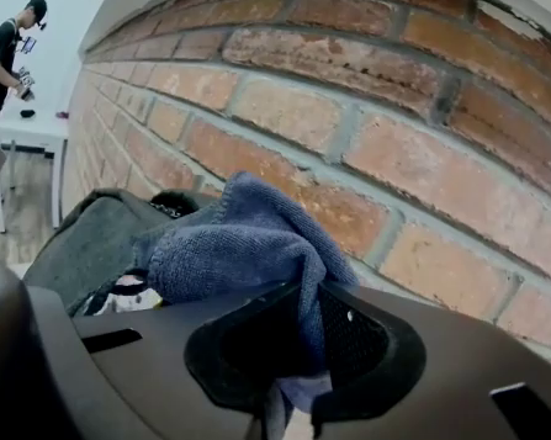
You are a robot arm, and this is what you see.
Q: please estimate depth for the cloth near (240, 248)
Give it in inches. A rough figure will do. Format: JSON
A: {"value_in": 4}
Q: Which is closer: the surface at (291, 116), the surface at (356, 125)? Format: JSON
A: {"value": "surface at (356, 125)"}
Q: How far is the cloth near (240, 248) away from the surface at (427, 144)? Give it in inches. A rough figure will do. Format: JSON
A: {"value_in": 5}
